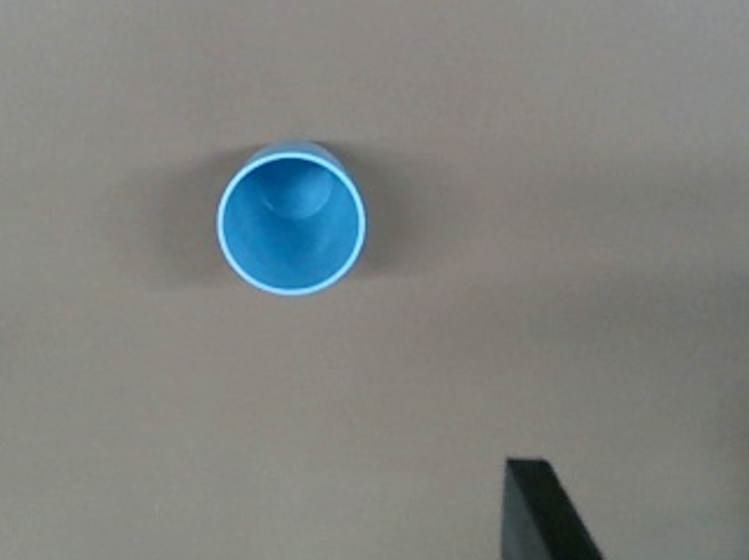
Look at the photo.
**Question:** gripper axis vs the paler grey-blue cup near (291, 217): inside 0.014 metres? True or false?
**Answer:** false

